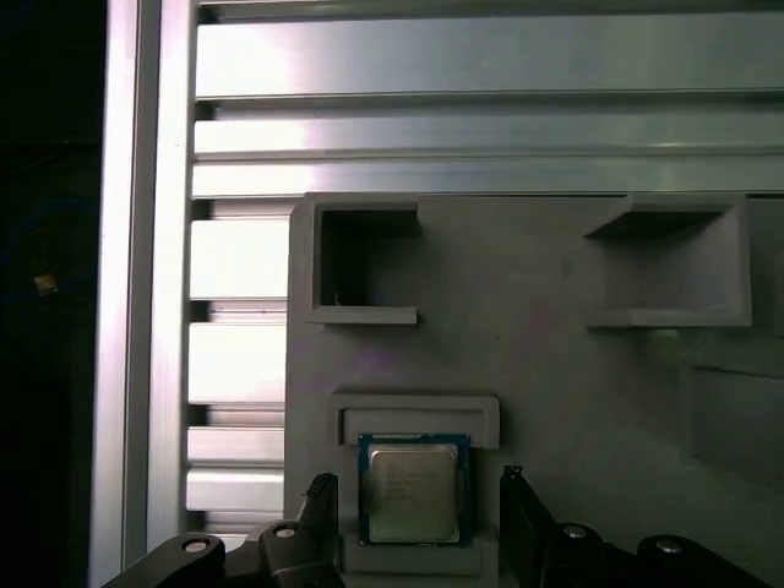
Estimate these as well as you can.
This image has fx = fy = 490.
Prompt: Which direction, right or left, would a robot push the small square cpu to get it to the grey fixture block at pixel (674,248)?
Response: right

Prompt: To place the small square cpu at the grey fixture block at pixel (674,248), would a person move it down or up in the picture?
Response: up

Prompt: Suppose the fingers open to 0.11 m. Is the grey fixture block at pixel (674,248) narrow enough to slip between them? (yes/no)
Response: yes

